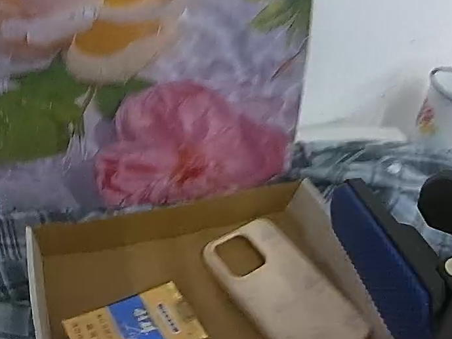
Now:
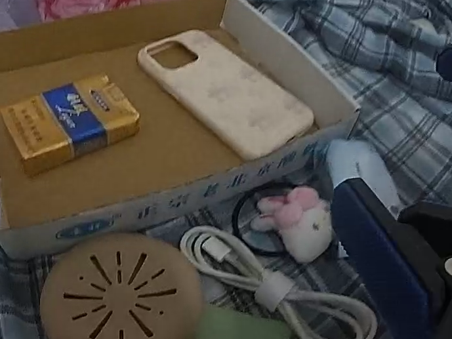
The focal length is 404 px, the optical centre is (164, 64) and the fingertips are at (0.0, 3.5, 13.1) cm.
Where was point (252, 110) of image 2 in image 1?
[315, 328]
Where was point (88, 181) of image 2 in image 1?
out of view
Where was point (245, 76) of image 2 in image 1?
[309, 285]
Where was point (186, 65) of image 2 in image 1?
[254, 271]
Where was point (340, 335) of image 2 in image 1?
out of view
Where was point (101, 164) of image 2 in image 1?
out of view
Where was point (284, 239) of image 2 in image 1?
out of view
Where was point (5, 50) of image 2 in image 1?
[62, 239]
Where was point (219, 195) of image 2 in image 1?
out of view
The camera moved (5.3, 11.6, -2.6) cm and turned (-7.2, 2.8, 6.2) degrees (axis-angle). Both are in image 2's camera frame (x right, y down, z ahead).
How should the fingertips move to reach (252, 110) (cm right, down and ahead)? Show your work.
Match in image 1: (315, 328)
Lens distortion: too large to triangulate
Depth ≈ 28.7 cm
Right of the camera ≈ 6.4 cm
Down from the camera ≈ 3.3 cm
From the fingertips = (right, down, depth) - fingertips = (6.4, 3.3, 28.7) - (0.0, 3.5, 13.1) = (6.4, -0.2, 15.6) cm
Between the fingers? no
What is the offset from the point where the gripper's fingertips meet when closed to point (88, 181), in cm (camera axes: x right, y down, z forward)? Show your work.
Match in image 1: out of view, so can't triangulate
Depth ≈ 24.6 cm
Right of the camera ≈ -4.8 cm
Down from the camera ≈ 7.4 cm
From the fingertips = (right, down, depth) - fingertips = (-4.8, 7.4, 24.6) - (0.0, 3.5, 13.1) = (-4.8, 3.9, 11.5) cm
Between the fingers? no
